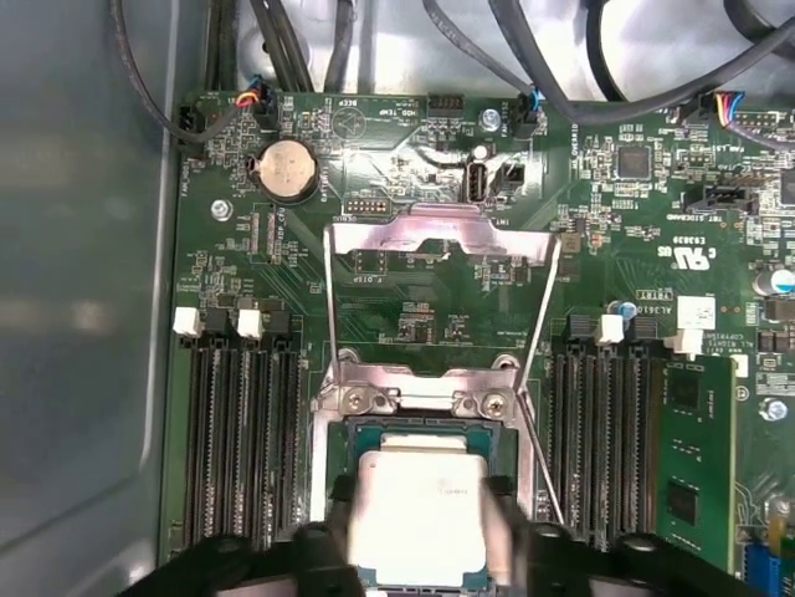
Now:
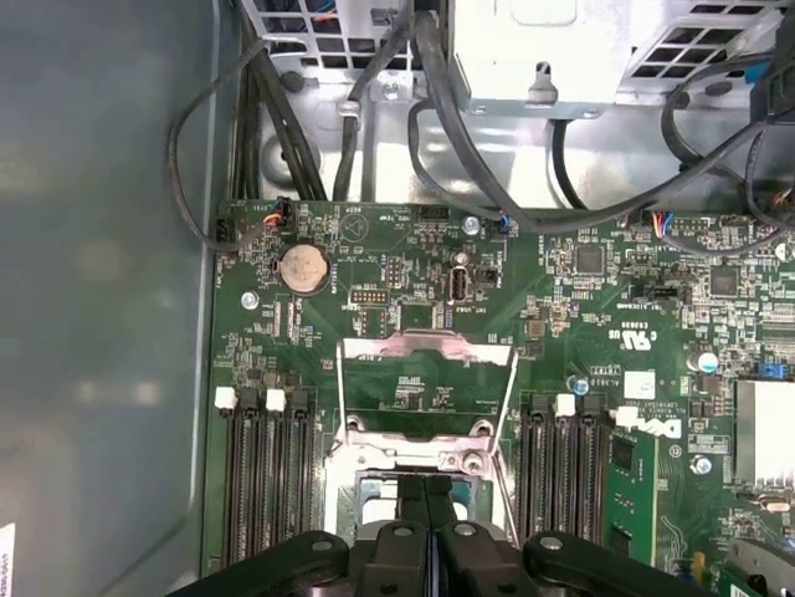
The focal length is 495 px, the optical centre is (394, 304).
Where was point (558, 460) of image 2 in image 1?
[599, 403]
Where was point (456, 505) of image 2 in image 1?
[474, 458]
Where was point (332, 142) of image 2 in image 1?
[323, 35]
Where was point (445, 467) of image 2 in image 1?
[460, 411]
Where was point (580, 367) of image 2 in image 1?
[624, 290]
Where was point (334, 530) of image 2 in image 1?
[322, 491]
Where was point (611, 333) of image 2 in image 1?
[661, 250]
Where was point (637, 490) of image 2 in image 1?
[706, 432]
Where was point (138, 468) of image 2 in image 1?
[63, 392]
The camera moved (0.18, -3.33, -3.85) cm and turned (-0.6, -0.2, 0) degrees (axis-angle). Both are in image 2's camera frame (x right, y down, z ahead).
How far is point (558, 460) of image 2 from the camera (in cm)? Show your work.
In image 1: (599, 403)
Lens distortion: small
With the camera's turn undone = (599, 403) rotated by (0.6, 0.2, 0) degrees = (601, 398)
Disparity in y = 398 - 460 = -62 px
Pixels from centre = 398 - 304 = 94 px
Depth = (focal length · move down - pixels from centre · move ahead) / disparity = (495 · (-3.33) - 94 · (-3.85)) / (-62) = (-1648.35 - (-361.9)) / (-62) = -1286.45 / (-62) = 20.7 cm
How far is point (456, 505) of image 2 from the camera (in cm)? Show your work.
In image 1: (474, 458)
Lens distortion: small
With the camera's turn undone = (474, 458) rotated by (0.6, 0.2, 0) degrees = (476, 452)
Disparity in y = 452 - 505 = -53 px
Pixels from centre = 452 - 304 = 148 px
Depth = (focal length · move down - pixels from centre · move ahead) / disparity = (495 · (-3.33) - 148 · (-3.85)) / (-53) = (-1648.35 - (-569.8)) / (-53) = -1078.55 / (-53) = 20.3 cm
